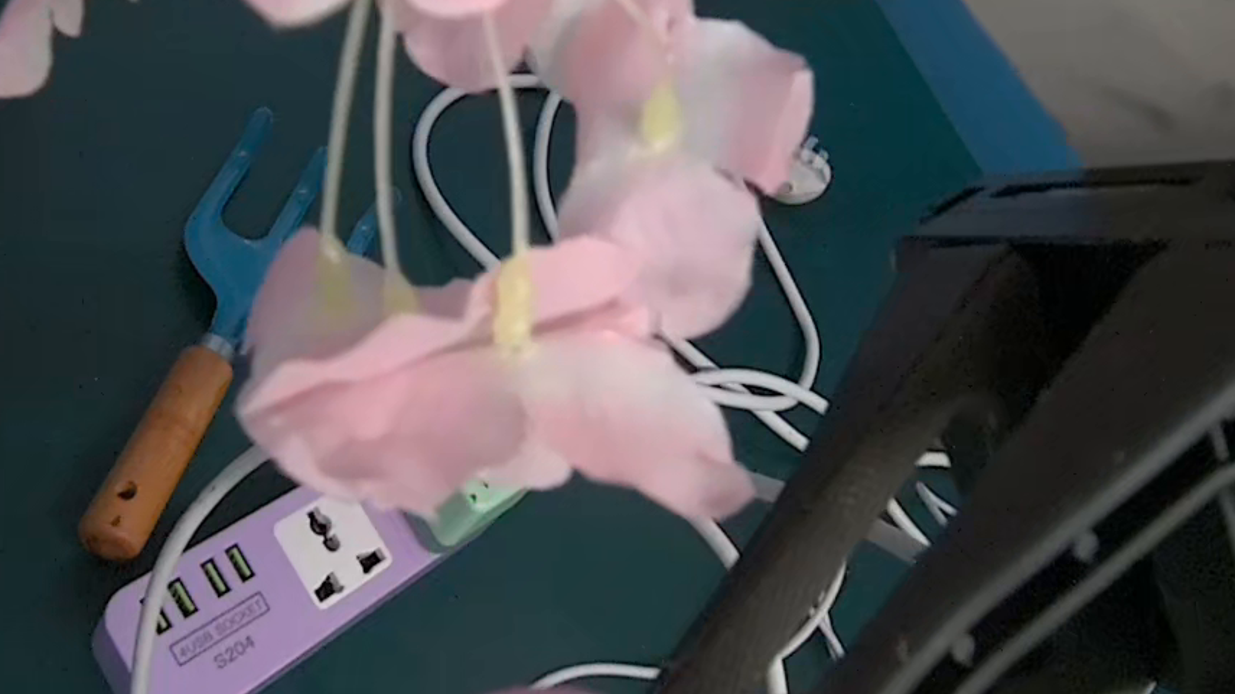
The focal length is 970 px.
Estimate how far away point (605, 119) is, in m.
0.12
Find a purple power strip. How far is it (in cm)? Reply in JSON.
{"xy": [313, 560], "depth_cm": 33.8}
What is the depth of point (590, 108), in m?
0.12
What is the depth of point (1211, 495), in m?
0.11
